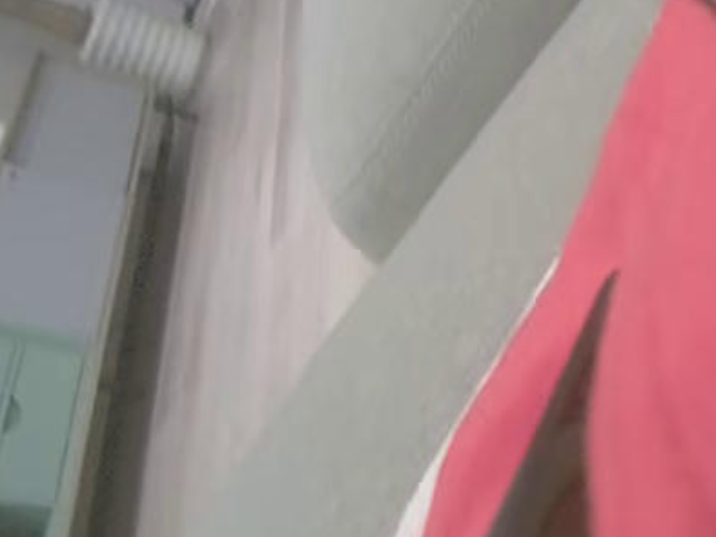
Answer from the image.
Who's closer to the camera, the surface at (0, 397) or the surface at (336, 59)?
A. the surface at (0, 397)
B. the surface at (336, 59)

B.

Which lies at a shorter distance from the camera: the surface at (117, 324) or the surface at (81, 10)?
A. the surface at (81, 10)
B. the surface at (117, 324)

B.

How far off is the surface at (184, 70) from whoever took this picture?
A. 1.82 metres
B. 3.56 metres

B.

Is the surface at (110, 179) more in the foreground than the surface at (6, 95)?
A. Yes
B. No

A.

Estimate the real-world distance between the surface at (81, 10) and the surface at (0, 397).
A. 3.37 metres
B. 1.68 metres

B.

